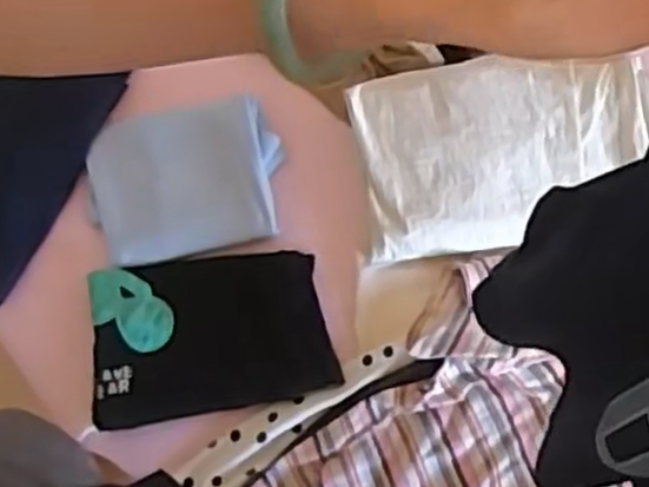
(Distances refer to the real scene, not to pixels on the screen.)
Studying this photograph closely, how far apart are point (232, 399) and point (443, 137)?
0.351 meters

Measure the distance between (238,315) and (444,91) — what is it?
0.325 meters

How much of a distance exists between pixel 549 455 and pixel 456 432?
0.163 metres

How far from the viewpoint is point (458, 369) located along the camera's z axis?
897mm

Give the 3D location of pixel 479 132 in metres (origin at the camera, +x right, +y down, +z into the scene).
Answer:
(0.164, -0.117, 0.927)

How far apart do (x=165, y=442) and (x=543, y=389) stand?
1.285 ft

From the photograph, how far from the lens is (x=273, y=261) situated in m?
0.951

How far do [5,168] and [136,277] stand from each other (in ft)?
0.680

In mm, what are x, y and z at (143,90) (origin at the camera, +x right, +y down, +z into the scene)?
(-200, -169, 983)

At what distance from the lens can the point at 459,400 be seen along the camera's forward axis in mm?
898

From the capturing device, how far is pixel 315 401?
2.976ft

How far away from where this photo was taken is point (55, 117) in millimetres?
1014

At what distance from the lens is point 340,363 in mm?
919

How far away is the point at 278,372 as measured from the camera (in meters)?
0.919

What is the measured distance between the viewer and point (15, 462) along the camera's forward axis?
1.595ft

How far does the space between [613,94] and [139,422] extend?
605 millimetres

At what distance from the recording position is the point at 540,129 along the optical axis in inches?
36.15

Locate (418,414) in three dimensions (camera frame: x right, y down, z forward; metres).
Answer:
(0.096, 0.174, 0.896)
